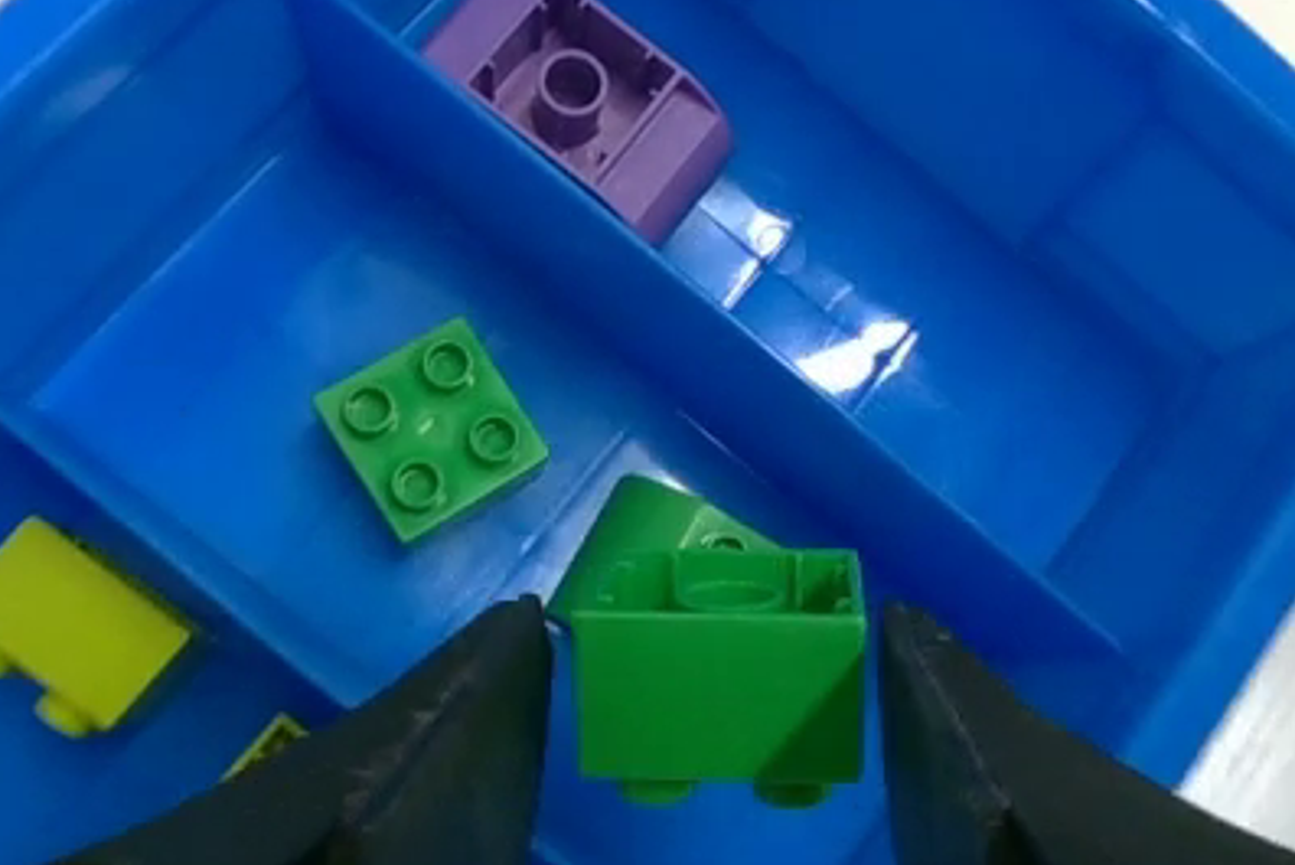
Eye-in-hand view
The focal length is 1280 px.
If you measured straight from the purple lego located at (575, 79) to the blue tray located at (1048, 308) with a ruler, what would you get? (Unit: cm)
I'd say 11.5 cm.
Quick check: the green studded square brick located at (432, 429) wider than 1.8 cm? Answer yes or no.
Yes
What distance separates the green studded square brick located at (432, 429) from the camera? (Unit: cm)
The depth is 23.3 cm.
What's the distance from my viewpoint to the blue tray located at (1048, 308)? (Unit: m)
Roughly 0.289 m.
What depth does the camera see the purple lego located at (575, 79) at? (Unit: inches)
Approximately 10.0 in.
